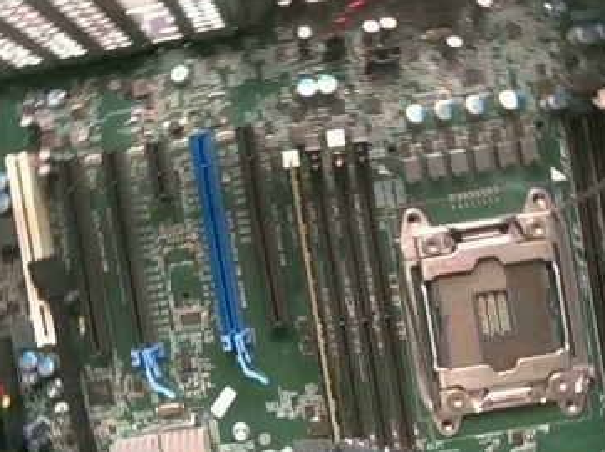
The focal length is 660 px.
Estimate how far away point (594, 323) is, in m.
0.29
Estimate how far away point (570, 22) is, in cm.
29.2
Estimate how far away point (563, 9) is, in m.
0.29
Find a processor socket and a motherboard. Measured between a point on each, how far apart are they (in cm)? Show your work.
Processor socket: pixel (495, 322), depth ≈ 29.3 cm
Motherboard: pixel (386, 230), depth ≈ 29.7 cm
Offset across the image ≈ 6.3 cm
Depth offset = 29.7 - 29.3 = 0.4 cm
Distance = √(offset across the image² + depth offset²) = √(6.3² + 0.4²) = 6.3 cm
